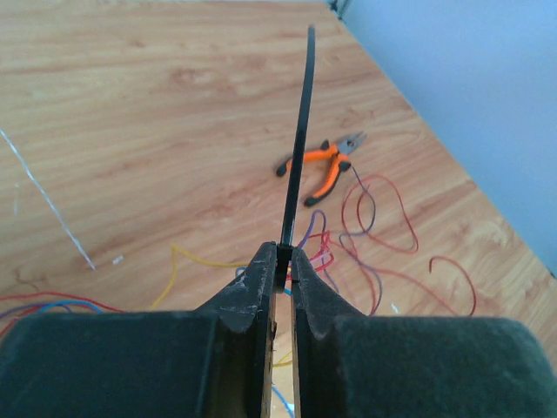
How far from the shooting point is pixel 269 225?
0.369 meters

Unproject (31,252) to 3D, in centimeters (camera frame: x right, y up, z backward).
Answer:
(-20.6, -3.3, -27.4)

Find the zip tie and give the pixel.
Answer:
[298,148]

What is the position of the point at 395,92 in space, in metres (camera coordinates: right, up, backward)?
(0.197, 0.210, -0.596)

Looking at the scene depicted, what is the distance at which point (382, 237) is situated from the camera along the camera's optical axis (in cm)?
42.1

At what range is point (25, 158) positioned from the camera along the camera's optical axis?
1.012ft

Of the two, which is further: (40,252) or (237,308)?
(40,252)

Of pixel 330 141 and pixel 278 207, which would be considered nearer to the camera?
pixel 278 207

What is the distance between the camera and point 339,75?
55.8 centimetres

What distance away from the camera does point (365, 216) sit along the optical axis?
1.401 feet

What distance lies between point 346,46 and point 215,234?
459 millimetres

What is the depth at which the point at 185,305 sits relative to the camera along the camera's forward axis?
29.9cm

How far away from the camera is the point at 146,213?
325 millimetres

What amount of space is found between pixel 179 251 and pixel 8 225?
139 millimetres

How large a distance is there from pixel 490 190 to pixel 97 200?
2.005 ft

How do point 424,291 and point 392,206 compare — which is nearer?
point 424,291

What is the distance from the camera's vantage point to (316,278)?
0.347 feet

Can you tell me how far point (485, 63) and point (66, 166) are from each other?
612 mm
